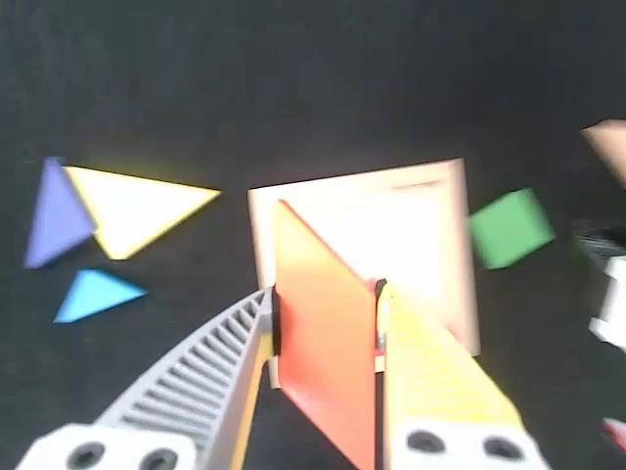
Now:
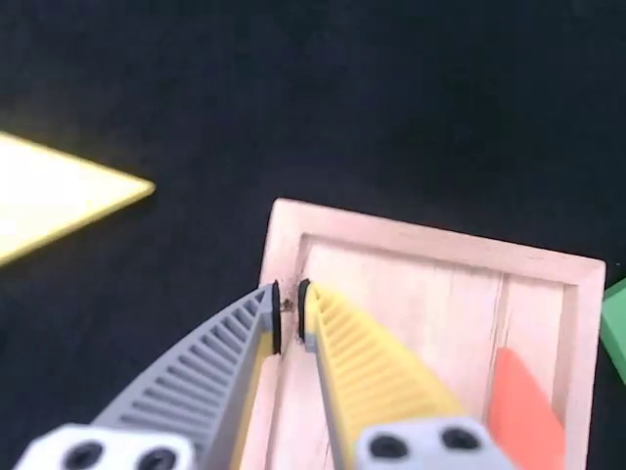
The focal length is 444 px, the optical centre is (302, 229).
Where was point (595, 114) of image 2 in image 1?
[472, 114]
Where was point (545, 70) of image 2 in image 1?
[436, 92]
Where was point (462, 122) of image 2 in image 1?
[384, 134]
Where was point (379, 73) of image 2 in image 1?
[330, 113]
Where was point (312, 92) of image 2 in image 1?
[292, 131]
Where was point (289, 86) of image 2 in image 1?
[278, 129]
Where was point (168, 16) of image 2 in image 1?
[204, 100]
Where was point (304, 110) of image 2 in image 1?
[289, 142]
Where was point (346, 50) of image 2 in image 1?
[309, 102]
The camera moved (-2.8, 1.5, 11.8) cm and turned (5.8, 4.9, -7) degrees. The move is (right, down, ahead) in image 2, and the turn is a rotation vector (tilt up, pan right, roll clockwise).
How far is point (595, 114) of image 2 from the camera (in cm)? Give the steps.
Match in image 1: (472, 114)
Lens distortion: small
With the camera's turn undone = (472, 114) rotated by (-5.8, -4.9, 7) degrees = (437, 182)
Parallax in x = 437 − 595 = -158 px
Pixels from centre = 437 − 302 = 135 px
Depth = (focal length × move right − pixels from centre × move ahead) ÷ parallax = (444 × (-2.8) − 135 × 11.8) ÷ (-158) = (-1243.2 − 1593) ÷ (-158) = -2836.2 ÷ (-158) = 18.0 cm
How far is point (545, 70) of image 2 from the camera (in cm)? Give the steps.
Match in image 1: (436, 92)
Lens distortion: small
With the camera's turn undone = (436, 92) rotated by (-5.8, -4.9, 7) degrees = (405, 156)
Parallax in x = 405 − 545 = -140 px
Pixels from centre = 405 − 302 = 103 px
Depth = (focal length × move right − pixels from centre × move ahead) ÷ parallax = (444 × (-2.8) − 103 × 11.8) ÷ (-140) = (-1243.2 − 1215.4) ÷ (-140) = -2458.6 ÷ (-140) = 17.6 cm
